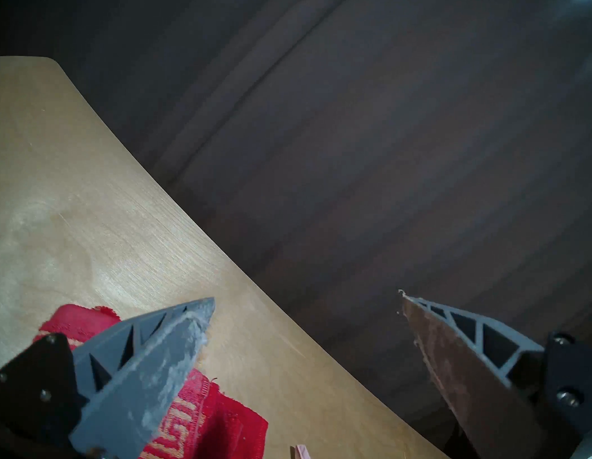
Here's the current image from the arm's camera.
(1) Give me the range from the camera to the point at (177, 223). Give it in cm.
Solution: 36.1 cm
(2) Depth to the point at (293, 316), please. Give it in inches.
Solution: 42.0 in
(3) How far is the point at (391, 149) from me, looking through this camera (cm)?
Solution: 80.8 cm
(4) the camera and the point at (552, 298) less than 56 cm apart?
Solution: no
